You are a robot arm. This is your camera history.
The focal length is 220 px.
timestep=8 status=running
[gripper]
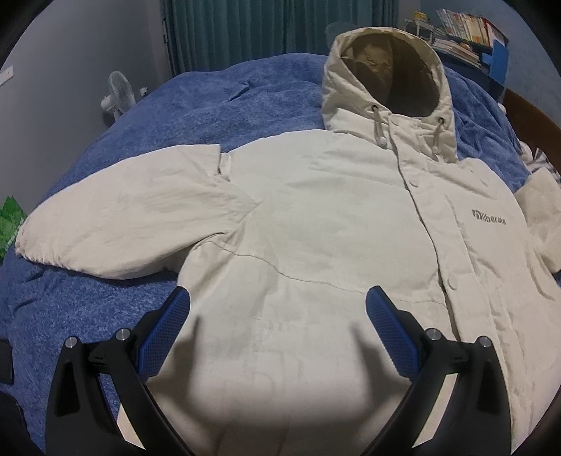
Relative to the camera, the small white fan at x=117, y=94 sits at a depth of 99.6 centimeters.
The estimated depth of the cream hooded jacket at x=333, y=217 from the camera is 21.0 centimeters.
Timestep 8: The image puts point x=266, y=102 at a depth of 41.1 centimeters.
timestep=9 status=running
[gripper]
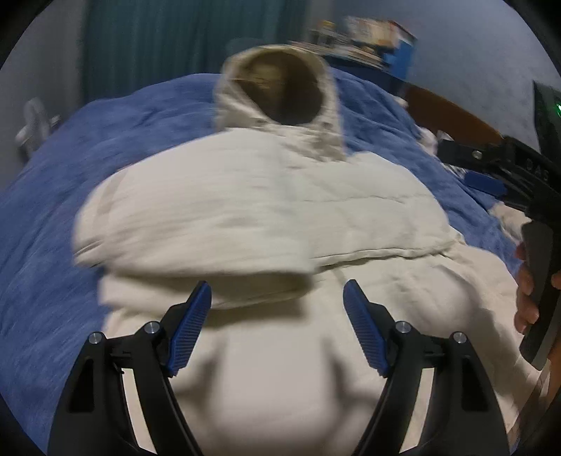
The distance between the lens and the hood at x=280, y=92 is 41.4 centimeters.
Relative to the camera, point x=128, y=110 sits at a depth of 50.0 centimeters.
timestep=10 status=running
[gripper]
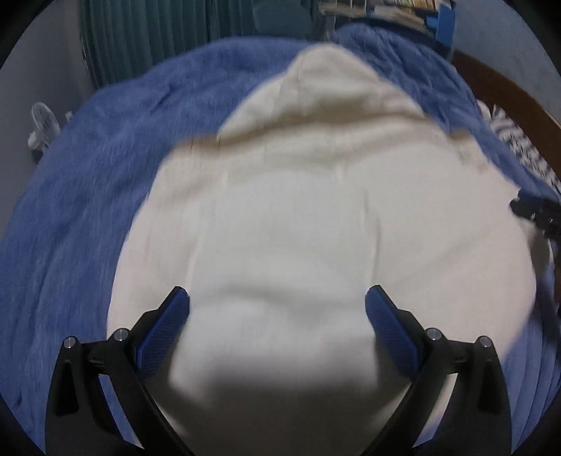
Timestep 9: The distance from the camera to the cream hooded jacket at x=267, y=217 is 15.3 centimeters.
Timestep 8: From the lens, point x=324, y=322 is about 14.2 centimeters away.
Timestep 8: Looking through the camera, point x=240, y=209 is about 19.9 centimeters away.
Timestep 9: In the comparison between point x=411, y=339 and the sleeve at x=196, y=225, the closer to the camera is point x=411, y=339.
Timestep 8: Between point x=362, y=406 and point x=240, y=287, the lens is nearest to point x=362, y=406.
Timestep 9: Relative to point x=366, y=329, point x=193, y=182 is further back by 7.9 centimeters.
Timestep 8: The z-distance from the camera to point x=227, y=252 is 17.3 centimeters.
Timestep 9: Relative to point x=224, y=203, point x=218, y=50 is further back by 126.6 centimeters.
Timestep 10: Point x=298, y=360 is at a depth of 8.9 centimeters.
